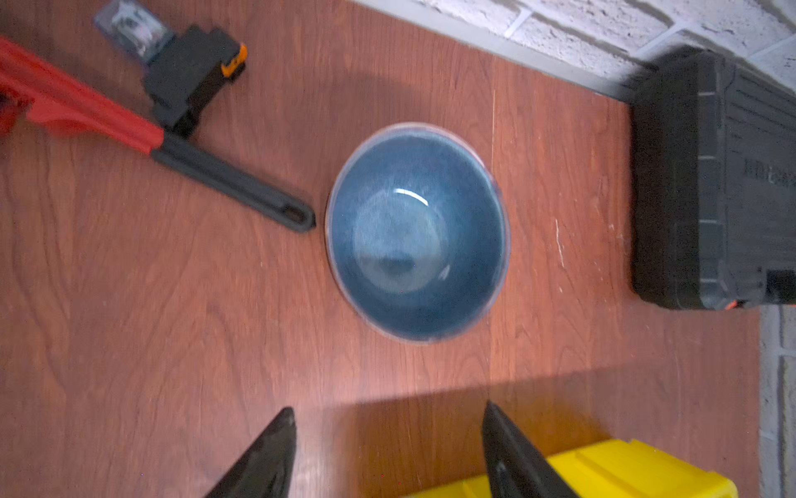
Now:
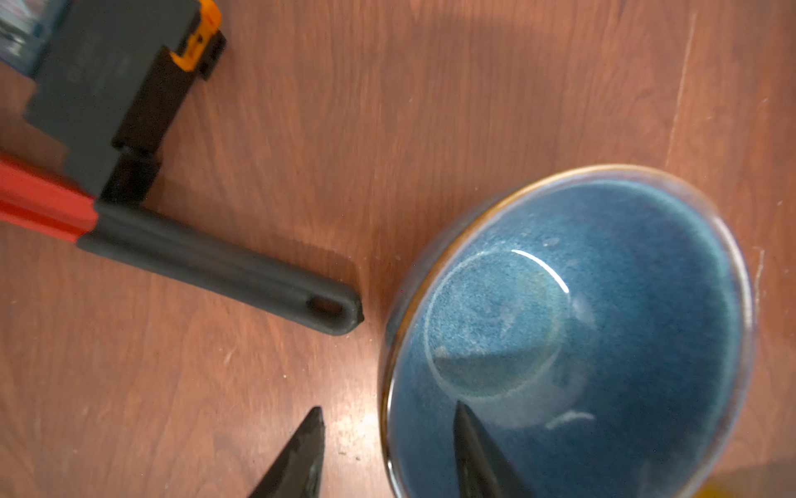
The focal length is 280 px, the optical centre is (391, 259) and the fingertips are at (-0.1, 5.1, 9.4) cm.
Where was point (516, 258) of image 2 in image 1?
[408, 201]
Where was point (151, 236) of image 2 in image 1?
[194, 154]
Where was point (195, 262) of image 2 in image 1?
[216, 173]
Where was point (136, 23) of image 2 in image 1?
[208, 49]
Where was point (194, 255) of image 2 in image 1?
[216, 168]
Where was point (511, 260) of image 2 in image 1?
[405, 202]
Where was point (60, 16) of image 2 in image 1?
[170, 42]
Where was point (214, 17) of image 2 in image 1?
[244, 53]
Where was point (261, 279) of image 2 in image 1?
[256, 188]
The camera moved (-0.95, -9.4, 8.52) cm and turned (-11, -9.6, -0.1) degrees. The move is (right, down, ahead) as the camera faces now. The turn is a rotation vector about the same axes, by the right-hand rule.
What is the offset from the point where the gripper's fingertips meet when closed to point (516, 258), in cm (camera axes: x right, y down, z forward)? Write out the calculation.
Same point in image 1: (408, 201)
Lens distortion: small
Corrected for the turn = (408, 201) rotated by (11, 9.6, 0.1) degrees = (459, 139)
Disparity in y = 139 − 258 = -119 px
Pixels from centre = 139 − 259 = -120 px
Depth = (focal length × move down − pixels from centre × move ahead) ÷ disparity = (280 × (-9.4) − (-120) × 8.52) ÷ (-119) = (-2632 − (-1022.4)) ÷ (-119) = -1609.6 ÷ (-119) = 13.5 cm
Right of the camera = (x − centre x) × depth ÷ focal length = (516 − 391) × 13.5 ÷ 280 = 6.0 cm
Down from the camera = (y − centre y) × depth ÷ focal length = (258 − 259) × 13.5 ÷ 280 = 0.0 cm
Offset = (right, down, depth) − fingertips = (6.0, 0.0, 13.5) − (-0.1, 5.1, 9.4) = (6.1, -5.1, 4.1) cm
Would closing now pinch that exact spot? no
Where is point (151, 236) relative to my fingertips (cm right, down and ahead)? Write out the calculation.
Same point in image 1: (194, 154)
Lens distortion: small, but non-square pixels can throw off triangulation
Estimated depth ≈ 10.6 cm
Right of the camera = (x − centre x) × depth ÷ focal length = (151 − 391) × 10.6 ÷ 280 = -9.1 cm
Down from the camera = (y − centre y) × depth ÷ focal length = (236 − 259) × 10.6 ÷ 280 = -0.9 cm
Offset = (right, down, depth) − fingertips = (-9.1, -0.9, 10.6) − (-0.1, 5.1, 9.4) = (-9.0, -6.0, 1.2) cm
Would closing now pinch that exact spot? no
